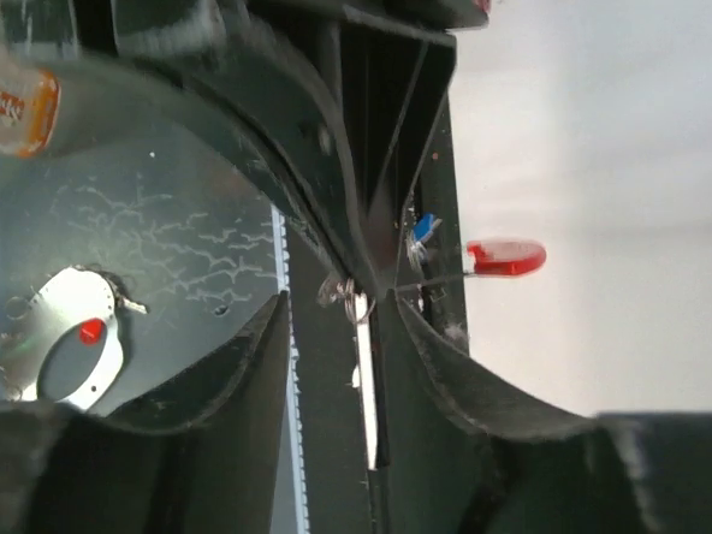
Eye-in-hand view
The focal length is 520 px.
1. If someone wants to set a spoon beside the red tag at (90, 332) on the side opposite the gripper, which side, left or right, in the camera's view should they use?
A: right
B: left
B
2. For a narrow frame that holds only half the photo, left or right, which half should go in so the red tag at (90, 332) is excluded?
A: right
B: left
A
